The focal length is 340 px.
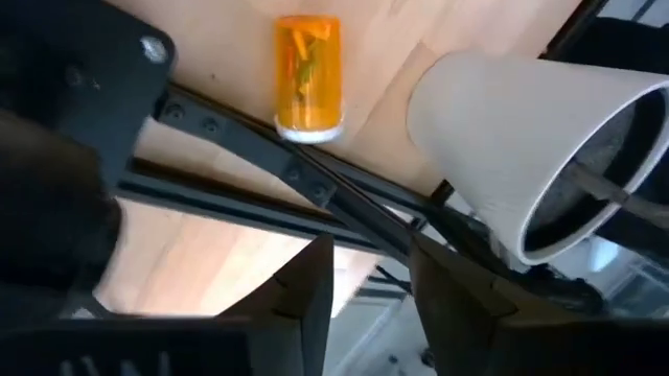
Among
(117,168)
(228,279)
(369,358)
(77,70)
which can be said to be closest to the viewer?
(77,70)

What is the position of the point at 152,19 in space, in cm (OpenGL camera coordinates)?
(-9.6, 8.9, -17.3)

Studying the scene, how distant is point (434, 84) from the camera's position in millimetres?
268

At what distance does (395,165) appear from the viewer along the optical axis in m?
0.324

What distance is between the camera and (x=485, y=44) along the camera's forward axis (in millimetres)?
290

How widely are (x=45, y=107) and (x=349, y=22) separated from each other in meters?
0.173

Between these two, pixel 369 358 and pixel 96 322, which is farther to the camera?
pixel 369 358

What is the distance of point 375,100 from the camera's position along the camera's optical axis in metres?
0.270

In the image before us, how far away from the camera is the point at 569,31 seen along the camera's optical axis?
322 millimetres

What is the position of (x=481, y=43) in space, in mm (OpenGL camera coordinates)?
(123, 127, -287)

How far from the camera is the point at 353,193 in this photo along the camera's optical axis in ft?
0.717

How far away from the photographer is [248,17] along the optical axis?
19.4 centimetres

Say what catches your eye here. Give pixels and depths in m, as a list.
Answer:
- plant pot (533, 157): 0.194 m

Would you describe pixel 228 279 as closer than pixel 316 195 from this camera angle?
No

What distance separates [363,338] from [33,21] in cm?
253.0

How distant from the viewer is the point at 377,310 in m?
2.261

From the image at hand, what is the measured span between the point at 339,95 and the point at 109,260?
167 mm

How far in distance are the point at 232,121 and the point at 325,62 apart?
66mm
